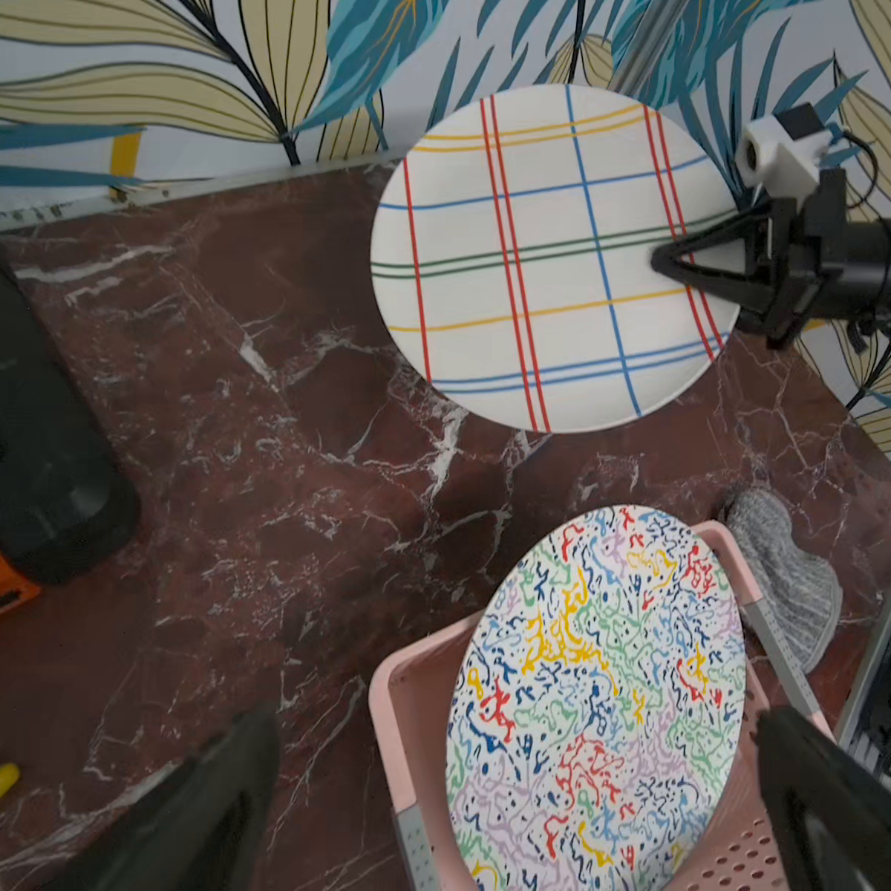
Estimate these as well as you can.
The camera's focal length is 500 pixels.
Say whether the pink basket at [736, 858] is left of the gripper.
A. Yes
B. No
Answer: B
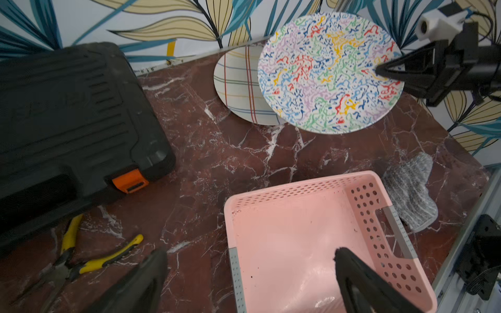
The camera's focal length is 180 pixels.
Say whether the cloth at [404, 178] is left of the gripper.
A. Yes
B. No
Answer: B
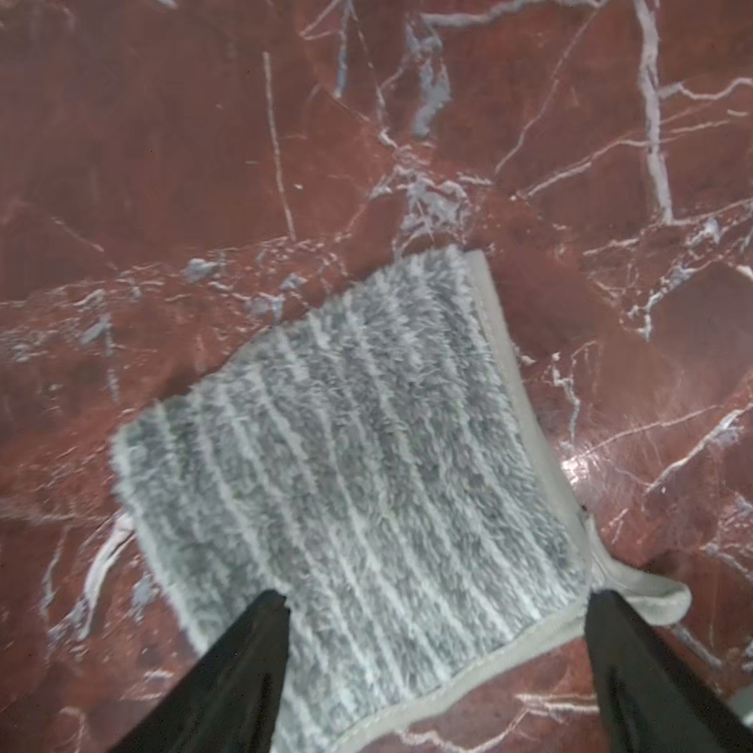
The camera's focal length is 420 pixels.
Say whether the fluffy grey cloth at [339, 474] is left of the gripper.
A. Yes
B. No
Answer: A
